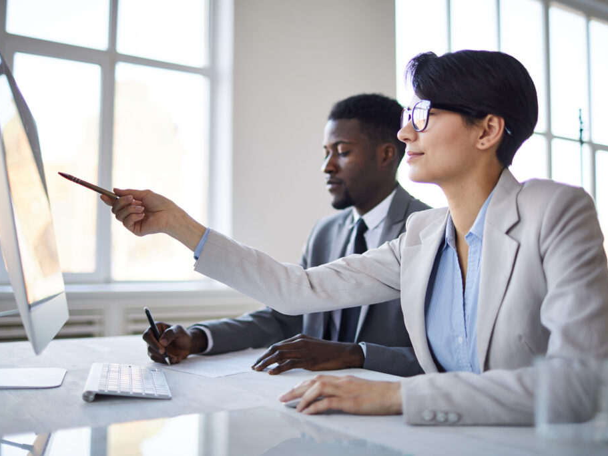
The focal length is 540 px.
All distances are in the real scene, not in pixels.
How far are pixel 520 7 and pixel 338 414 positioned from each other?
645 centimetres

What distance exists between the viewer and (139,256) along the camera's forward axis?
3.88 m

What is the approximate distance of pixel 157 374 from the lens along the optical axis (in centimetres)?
120

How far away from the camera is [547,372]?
55cm

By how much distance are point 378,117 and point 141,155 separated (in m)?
2.24

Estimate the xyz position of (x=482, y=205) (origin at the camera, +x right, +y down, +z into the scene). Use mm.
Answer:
(423, -54, 1275)

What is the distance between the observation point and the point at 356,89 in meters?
4.46

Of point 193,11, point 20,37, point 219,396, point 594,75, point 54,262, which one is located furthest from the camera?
point 594,75

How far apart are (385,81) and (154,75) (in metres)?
1.92

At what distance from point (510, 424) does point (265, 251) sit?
3174mm

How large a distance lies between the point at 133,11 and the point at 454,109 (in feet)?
11.1

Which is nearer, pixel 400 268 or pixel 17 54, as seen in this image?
pixel 400 268

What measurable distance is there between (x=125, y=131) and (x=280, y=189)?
3.98 ft

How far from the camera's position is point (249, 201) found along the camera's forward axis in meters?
3.95

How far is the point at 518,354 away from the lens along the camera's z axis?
3.39ft

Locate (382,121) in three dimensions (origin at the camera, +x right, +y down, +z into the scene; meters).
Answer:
(0.33, -0.45, 2.28)

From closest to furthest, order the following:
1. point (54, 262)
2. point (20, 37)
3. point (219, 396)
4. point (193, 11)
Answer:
point (219, 396)
point (54, 262)
point (20, 37)
point (193, 11)

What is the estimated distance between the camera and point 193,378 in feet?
3.94

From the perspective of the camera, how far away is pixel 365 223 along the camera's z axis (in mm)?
2139

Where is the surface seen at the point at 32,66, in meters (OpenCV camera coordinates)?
(-1.82, -1.08, 3.57)

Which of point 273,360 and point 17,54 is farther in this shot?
point 17,54

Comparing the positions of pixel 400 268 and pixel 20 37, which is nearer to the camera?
pixel 400 268

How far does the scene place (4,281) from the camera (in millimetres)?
3379
